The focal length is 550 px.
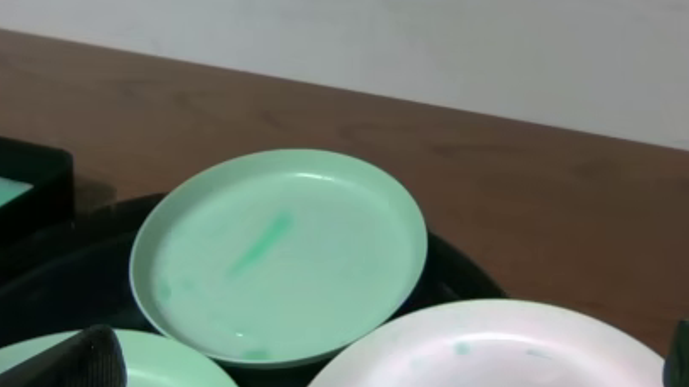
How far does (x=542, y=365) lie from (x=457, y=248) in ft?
0.39

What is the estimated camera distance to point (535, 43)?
0.54m

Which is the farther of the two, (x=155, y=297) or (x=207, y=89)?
(x=207, y=89)

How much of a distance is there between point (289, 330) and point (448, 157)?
26.0cm

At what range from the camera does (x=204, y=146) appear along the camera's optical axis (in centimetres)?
52.7

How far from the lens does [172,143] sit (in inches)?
20.98

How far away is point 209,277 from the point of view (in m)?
0.35

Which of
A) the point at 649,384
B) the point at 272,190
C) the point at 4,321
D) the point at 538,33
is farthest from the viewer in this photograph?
the point at 538,33

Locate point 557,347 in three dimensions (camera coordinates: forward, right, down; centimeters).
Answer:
(29.4, 11.6, 8.3)

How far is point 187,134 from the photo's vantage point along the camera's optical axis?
54.7 centimetres

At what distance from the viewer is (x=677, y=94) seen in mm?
505

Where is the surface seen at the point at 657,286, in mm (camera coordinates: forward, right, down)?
(363, 214, 63)

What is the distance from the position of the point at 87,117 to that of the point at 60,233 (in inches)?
8.60

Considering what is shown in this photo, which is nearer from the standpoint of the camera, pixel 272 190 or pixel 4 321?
pixel 4 321

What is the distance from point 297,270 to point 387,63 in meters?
0.33

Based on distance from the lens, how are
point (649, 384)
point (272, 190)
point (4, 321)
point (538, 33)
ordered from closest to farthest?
point (649, 384)
point (4, 321)
point (272, 190)
point (538, 33)

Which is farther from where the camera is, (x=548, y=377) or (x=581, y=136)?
(x=581, y=136)

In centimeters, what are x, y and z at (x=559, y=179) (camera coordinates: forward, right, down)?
(48.1, 19.3, -1.3)

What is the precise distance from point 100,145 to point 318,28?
264 mm

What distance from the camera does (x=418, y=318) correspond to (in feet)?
0.99

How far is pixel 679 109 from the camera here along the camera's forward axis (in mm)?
511

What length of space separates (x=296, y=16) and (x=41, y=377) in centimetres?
59.8

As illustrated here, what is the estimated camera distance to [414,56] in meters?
0.60
